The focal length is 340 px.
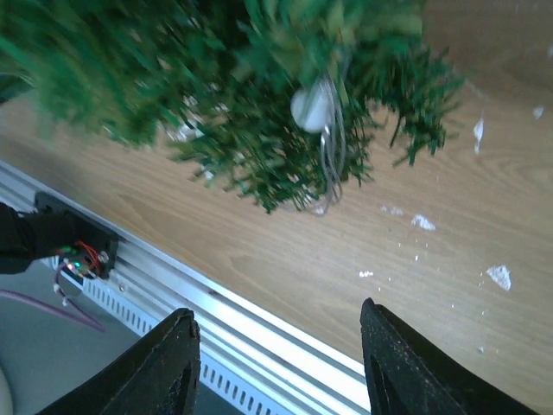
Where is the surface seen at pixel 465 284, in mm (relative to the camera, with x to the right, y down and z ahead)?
(146, 59, 262)

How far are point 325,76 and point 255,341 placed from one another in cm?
32.6

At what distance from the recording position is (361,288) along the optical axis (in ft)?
0.991

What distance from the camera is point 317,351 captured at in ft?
1.087

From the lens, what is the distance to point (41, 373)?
0.595 metres

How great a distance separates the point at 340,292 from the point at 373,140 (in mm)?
140

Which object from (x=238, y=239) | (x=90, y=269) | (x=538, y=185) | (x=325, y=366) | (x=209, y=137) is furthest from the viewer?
(x=90, y=269)

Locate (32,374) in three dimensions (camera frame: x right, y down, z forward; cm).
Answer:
(-44.9, 30.3, 61.2)

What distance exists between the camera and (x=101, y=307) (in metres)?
0.492

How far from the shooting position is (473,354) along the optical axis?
0.864ft

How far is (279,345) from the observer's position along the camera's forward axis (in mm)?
352

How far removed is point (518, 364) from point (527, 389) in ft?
0.062

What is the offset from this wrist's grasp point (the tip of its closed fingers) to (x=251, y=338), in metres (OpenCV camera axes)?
(-0.030, 0.109, 0.273)

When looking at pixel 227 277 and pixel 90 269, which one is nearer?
pixel 227 277

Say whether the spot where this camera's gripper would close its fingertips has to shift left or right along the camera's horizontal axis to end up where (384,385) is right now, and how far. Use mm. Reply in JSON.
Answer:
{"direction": "right", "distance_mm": 25}

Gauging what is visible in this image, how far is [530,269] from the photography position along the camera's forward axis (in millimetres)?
241

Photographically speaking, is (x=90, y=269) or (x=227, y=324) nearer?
(x=227, y=324)

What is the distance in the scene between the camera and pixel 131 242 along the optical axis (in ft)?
1.470

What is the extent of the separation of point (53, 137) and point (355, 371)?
0.532 m

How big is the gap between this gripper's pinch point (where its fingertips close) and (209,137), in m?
0.067

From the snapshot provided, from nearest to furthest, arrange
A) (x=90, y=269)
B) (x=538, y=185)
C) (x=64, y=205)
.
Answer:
1. (x=538, y=185)
2. (x=90, y=269)
3. (x=64, y=205)

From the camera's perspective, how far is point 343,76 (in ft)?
0.341

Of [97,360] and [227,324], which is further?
[97,360]

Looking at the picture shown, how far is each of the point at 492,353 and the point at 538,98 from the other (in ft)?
0.620

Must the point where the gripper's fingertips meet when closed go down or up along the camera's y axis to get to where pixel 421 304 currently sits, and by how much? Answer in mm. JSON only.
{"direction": "down", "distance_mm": 47}

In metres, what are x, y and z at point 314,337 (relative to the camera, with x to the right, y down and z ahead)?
(0.035, 0.126, 0.330)

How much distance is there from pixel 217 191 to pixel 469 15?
27.1cm
